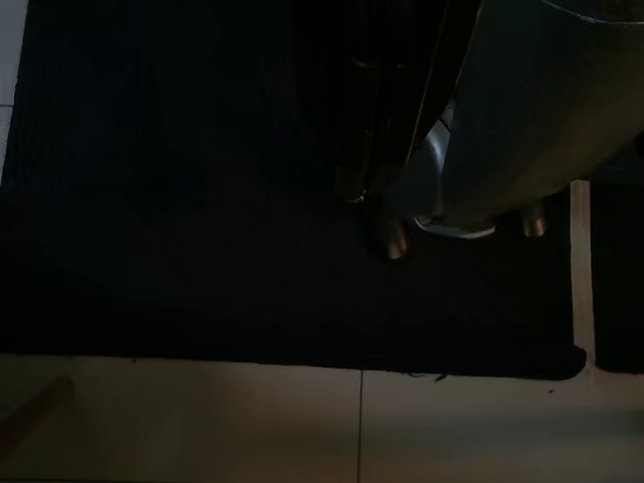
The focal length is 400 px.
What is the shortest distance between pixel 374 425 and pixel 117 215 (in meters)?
0.506

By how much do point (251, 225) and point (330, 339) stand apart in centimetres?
21.0

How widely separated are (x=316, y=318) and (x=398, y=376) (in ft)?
0.507

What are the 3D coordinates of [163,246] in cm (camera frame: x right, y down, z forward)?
(-24.3, -0.4, 60.9)

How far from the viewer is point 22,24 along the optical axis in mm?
647

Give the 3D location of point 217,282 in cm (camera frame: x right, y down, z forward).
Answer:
(-15.7, 5.1, 60.1)

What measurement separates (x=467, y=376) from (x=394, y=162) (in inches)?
23.83

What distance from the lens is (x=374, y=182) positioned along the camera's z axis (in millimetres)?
95

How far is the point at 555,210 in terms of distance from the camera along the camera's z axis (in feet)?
2.132

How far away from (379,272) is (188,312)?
295 mm

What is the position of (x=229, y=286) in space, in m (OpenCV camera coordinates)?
(-0.139, 0.057, 0.601)

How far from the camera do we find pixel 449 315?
61.8 centimetres

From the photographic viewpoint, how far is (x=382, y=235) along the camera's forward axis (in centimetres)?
62.0

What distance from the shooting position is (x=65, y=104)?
638 millimetres

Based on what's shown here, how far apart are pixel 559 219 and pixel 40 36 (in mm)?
904

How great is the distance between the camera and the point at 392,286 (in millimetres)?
619

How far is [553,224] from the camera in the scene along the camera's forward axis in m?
0.646

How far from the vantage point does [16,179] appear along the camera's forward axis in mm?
618
